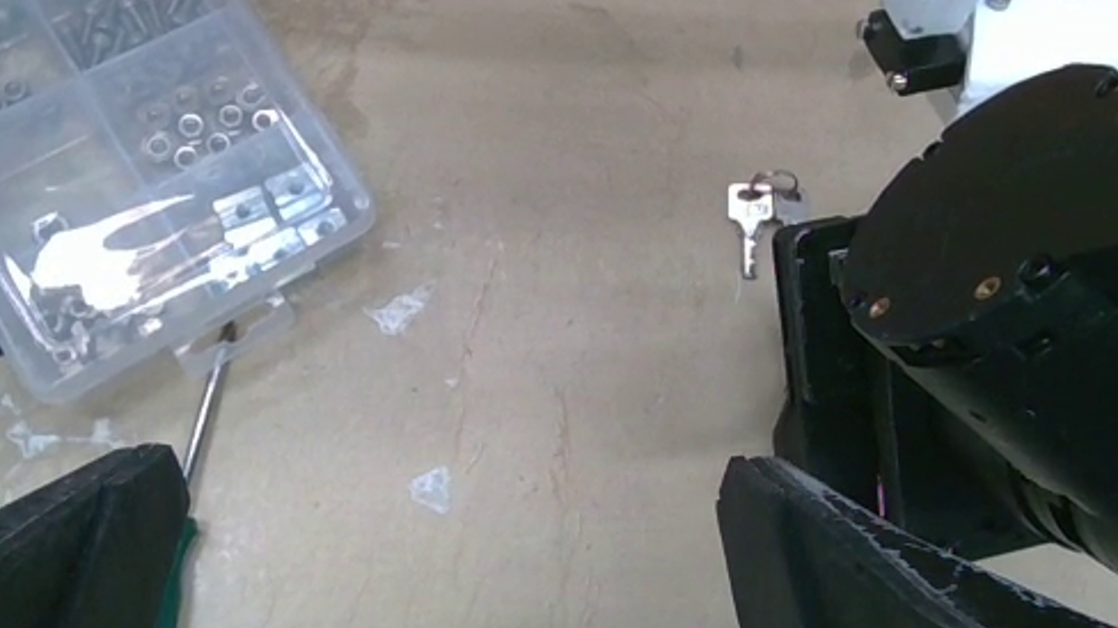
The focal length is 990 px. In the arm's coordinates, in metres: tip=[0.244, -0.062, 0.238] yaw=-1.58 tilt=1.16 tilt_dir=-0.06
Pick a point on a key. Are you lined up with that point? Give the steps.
Key: at (752, 198)
Spot straight below the gripper: (398, 564)
Gap right in the picture ≈ 0.145 m
Gap up in the picture ≈ 0.153 m
Picture right, in the arm's axes = (cos(yaw), sin(yaw)) = (cos(-1.58), sin(-1.58)) = (-0.009, -1.000)
Picture up, in the arm's axes = (-sin(yaw), cos(yaw)) = (1.000, -0.009)
Move = gap right × picture right + gap up × picture up = 0.145 × (-0.009, -1.000) + 0.153 × (1.000, -0.009) = (0.152, -0.146) m
Goal = tip + move = (0.244, -0.062) + (0.152, -0.146) = (0.396, -0.208) m
Length of the move = √(0.152² + (-0.146)²) = 0.211 m
Lined up (within 0.02 m)? 0.211 ≥ 0.02, so no
